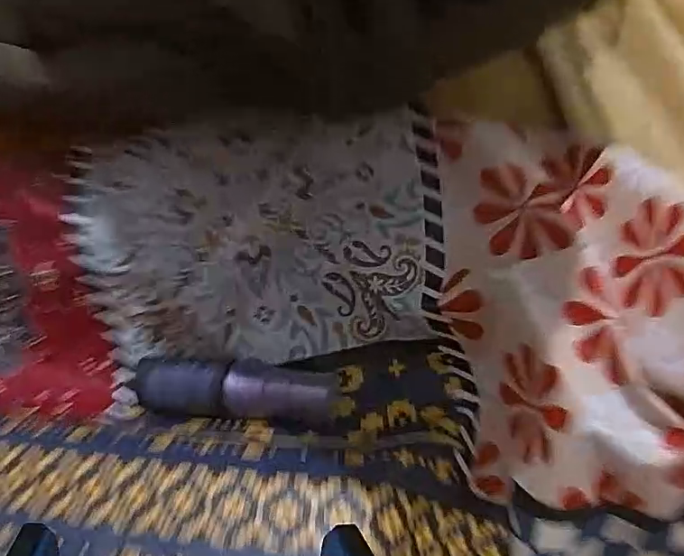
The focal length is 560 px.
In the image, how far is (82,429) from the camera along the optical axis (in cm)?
20.2

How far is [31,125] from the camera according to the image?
8.87 inches

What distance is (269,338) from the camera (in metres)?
0.224

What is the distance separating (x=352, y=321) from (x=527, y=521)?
0.102 m

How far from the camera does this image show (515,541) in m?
0.181

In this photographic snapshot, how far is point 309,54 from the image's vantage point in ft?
0.544

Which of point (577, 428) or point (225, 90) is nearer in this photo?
point (577, 428)

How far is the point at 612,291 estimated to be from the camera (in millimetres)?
175

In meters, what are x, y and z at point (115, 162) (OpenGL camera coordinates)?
(-0.096, 0.054, -0.227)

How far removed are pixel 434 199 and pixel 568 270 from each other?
57mm

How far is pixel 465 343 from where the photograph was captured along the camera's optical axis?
0.682 feet

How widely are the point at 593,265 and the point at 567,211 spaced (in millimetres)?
23

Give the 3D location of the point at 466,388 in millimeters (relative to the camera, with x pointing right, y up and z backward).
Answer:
(49, -40, -208)

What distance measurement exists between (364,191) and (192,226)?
7.1cm

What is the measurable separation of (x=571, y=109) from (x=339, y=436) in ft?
0.568

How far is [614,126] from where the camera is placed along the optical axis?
0.225 meters

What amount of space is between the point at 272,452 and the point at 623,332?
13.1 cm

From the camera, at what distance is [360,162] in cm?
21.7

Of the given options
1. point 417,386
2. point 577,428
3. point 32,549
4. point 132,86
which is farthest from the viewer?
point 417,386

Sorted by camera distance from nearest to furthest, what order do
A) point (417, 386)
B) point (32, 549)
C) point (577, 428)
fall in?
point (32, 549), point (577, 428), point (417, 386)

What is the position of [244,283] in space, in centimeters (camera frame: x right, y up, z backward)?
(-4.0, -0.2, -22.4)

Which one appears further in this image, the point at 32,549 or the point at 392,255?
the point at 392,255
